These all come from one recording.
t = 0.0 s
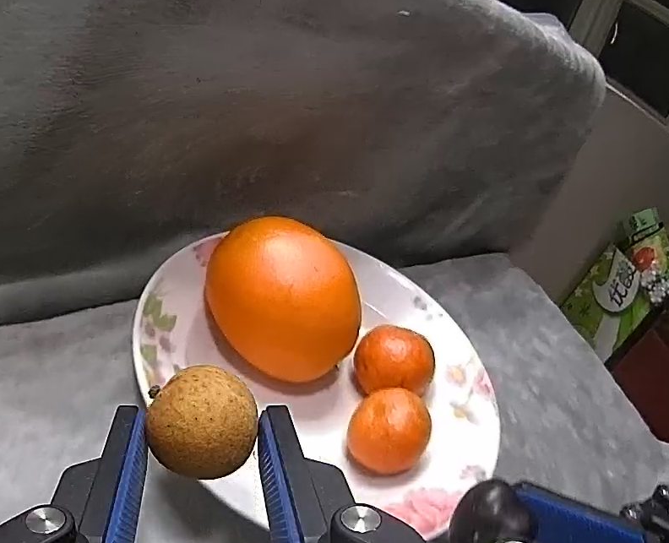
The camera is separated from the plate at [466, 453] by 22.7 centimeters.
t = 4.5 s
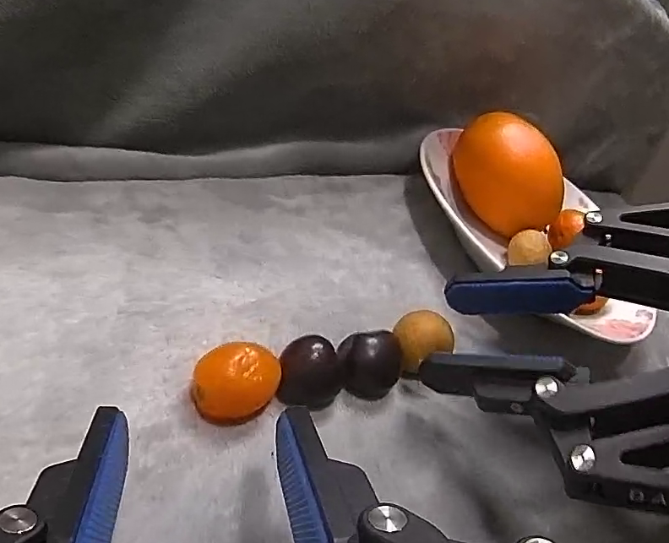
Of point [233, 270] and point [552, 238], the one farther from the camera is point [552, 238].
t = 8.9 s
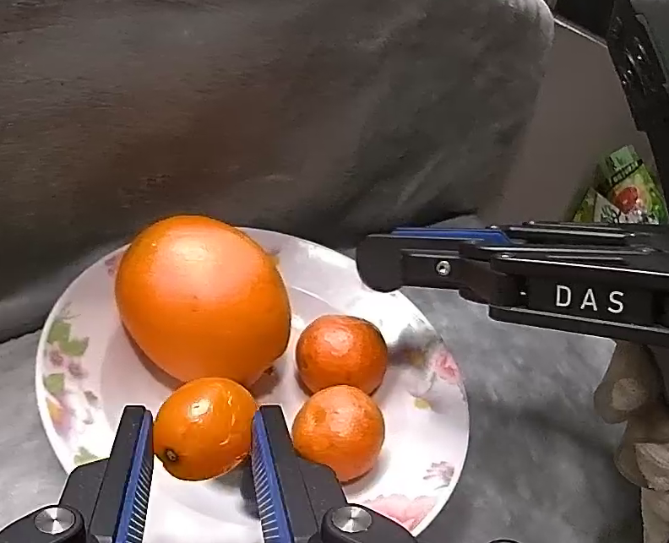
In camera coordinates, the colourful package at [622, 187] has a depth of 64.6 centimeters.
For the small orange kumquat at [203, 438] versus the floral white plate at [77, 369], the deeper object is the floral white plate.
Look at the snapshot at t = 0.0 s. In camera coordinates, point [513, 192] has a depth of 40.4 centimeters.
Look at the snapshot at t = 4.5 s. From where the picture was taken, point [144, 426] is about 14.5 centimeters away.
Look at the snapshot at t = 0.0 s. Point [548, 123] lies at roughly 36.8 centimeters from the camera.
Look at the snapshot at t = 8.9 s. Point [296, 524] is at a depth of 7.9 centimeters.
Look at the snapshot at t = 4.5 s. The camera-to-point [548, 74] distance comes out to 33.2 centimeters.
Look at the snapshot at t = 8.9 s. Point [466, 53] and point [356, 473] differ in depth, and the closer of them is point [356, 473].
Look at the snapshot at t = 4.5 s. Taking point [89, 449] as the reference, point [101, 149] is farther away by 13.2 centimeters.
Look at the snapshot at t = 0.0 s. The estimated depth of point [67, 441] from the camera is 17.3 centimeters.
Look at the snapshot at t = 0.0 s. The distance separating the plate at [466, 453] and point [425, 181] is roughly 17.2 centimeters.
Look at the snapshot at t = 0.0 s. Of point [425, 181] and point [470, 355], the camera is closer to point [470, 355].
